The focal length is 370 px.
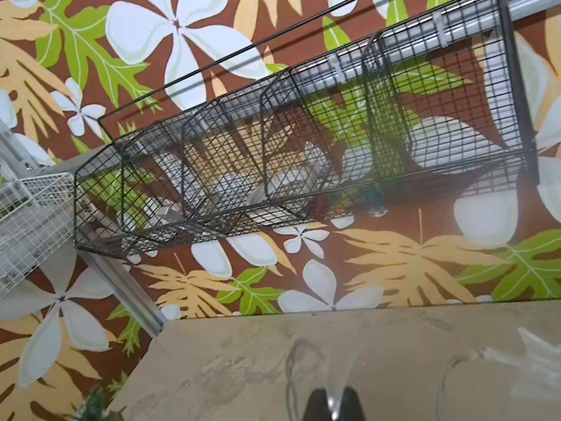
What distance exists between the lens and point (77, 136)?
2.265ft

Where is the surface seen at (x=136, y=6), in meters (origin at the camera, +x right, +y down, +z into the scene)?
(-0.177, -0.240, 0.493)

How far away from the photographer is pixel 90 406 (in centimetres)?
17.9

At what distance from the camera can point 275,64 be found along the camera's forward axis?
0.464 metres

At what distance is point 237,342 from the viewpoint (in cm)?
75.3

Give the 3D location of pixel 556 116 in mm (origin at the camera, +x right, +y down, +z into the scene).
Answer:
(302, -96, 370)

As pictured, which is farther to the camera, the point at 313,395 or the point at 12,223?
the point at 12,223

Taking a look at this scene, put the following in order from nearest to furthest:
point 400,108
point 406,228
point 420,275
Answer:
point 400,108 < point 406,228 < point 420,275

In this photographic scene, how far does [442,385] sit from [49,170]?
726 millimetres

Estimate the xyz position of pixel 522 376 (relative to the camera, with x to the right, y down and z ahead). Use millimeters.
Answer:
(298, 190, 430)

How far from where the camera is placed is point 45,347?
78.5 cm

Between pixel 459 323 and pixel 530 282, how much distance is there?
115 mm

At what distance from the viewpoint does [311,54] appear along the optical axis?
1.439ft

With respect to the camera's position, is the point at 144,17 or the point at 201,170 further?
the point at 201,170

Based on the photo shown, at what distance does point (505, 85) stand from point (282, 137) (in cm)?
28.4

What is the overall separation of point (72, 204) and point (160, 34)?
331mm

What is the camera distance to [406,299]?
615 millimetres

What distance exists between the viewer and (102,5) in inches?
20.20

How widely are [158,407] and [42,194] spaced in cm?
41.9

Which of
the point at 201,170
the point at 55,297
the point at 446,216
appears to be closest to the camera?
the point at 446,216

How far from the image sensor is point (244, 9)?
0.439 metres

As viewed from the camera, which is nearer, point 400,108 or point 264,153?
point 400,108

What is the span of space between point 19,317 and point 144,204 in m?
0.295
